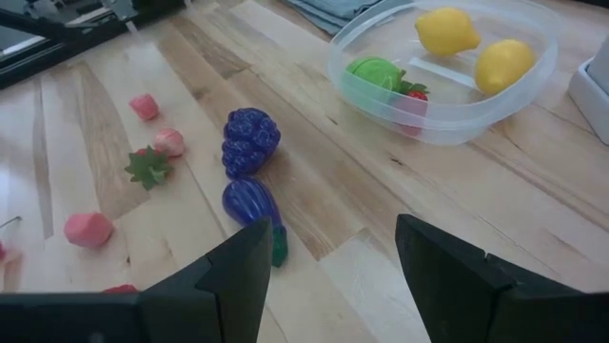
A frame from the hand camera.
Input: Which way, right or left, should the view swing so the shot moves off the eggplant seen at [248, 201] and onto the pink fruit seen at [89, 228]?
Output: Left.
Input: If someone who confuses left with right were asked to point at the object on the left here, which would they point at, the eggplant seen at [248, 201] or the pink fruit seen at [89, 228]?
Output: The eggplant.
